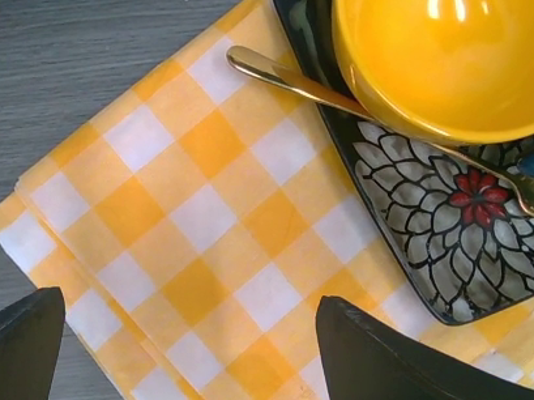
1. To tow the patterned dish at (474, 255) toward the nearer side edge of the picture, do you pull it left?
No
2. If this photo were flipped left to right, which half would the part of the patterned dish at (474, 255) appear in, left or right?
Left
